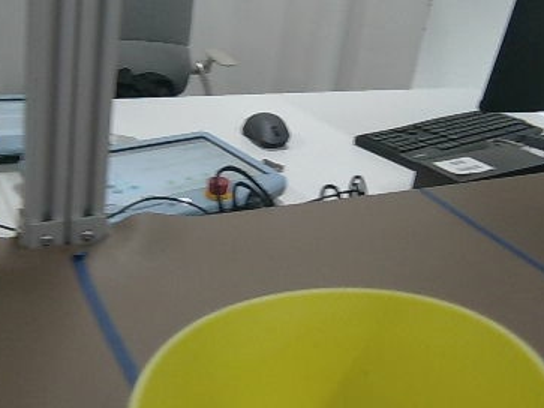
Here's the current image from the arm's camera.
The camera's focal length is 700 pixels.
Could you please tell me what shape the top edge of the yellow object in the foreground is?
Curved, like an arc

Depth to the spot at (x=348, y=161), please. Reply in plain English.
Looking through the camera, the spot at (x=348, y=161) is about 112.9 cm away.

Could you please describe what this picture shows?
A large yellow rounded object sits in front of a brown surface marked with blue lines, with a metal post, a white desk, a computer mouse, a black laptop and a chair behind it.

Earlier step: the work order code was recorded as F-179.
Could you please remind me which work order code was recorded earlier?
The work order code recorded earlier was F-179.

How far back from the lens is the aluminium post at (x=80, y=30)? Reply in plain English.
In this image, the depth of the aluminium post at (x=80, y=30) is roughly 52.6 cm.

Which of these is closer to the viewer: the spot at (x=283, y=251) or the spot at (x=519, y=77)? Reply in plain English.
Of the two, the spot at (x=283, y=251) and the spot at (x=519, y=77), the one nearest the camera is the spot at (x=283, y=251).

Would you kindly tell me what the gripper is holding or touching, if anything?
No gripper fingers are visible, so I can't tell whether it is holding or touching anything.

